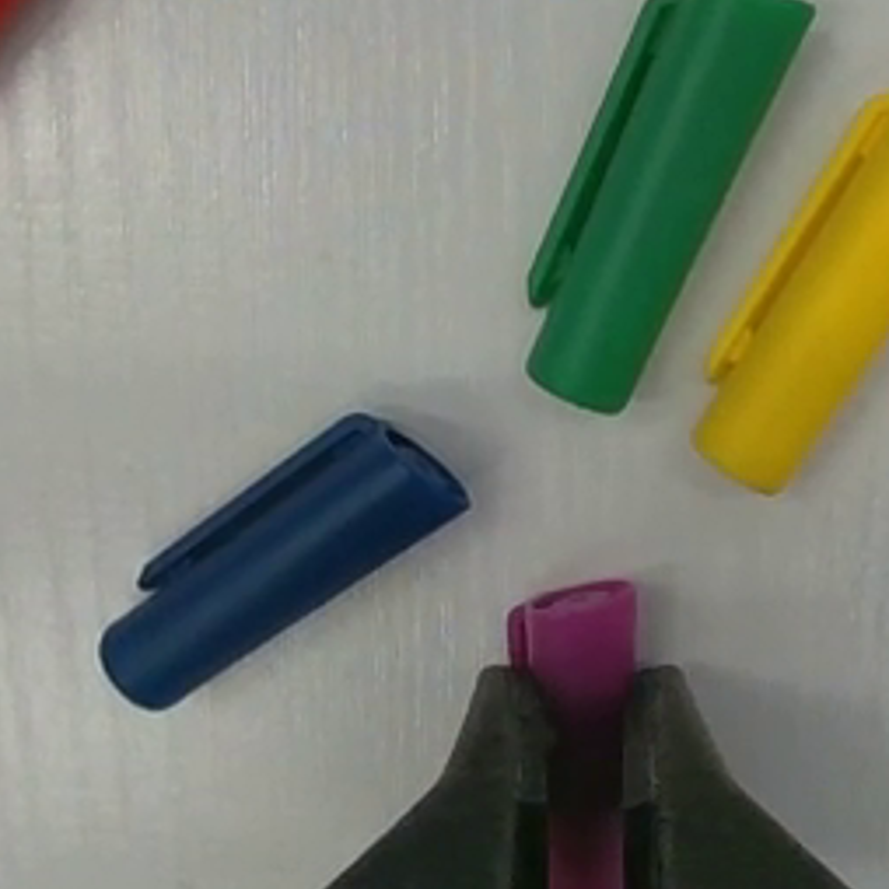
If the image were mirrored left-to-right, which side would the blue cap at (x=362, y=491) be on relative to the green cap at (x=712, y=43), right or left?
right
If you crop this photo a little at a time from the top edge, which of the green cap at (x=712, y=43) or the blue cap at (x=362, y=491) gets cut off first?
the green cap
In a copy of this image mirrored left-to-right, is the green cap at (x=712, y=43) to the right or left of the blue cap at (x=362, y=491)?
left
